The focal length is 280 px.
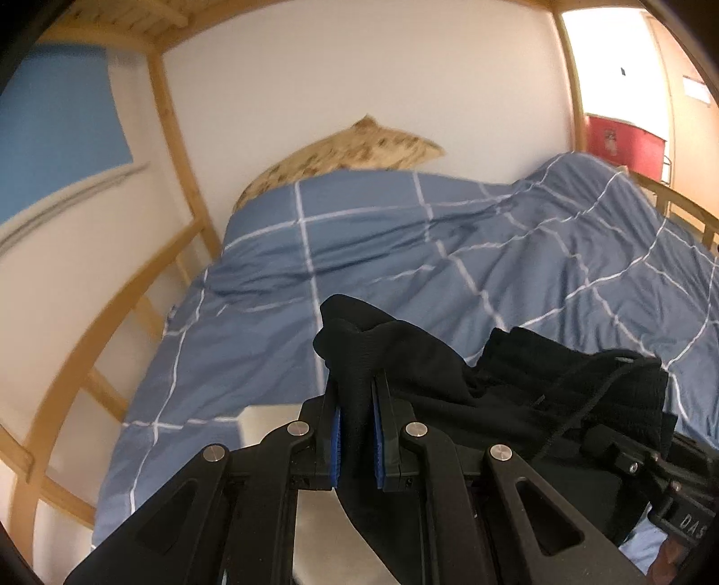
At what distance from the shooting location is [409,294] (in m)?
0.548

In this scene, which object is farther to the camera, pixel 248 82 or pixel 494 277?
pixel 248 82

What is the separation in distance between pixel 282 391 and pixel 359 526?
1.168ft

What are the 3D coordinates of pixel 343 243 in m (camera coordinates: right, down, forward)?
(-0.030, -0.152, 0.665)

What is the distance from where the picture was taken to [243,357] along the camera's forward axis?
48.8 cm

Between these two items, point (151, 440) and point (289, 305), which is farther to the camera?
point (289, 305)

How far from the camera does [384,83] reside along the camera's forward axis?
804 millimetres

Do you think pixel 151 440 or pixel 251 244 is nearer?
pixel 151 440

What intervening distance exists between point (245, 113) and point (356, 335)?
1.117 meters

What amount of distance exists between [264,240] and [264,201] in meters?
0.104

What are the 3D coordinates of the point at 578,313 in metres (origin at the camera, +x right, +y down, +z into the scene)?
(0.437, 0.014, 0.414)

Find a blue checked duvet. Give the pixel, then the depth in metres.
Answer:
(405, 270), 0.626 metres

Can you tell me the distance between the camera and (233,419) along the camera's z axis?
0.388m

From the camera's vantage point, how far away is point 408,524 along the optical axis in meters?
0.090

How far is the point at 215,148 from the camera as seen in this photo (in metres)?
0.878

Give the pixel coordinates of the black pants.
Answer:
(472, 383)

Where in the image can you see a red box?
[625,144]

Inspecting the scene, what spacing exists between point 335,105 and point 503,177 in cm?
78.4

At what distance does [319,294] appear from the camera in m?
0.607

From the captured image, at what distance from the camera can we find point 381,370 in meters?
0.110

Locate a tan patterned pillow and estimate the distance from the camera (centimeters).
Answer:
(351, 153), 68.3 centimeters
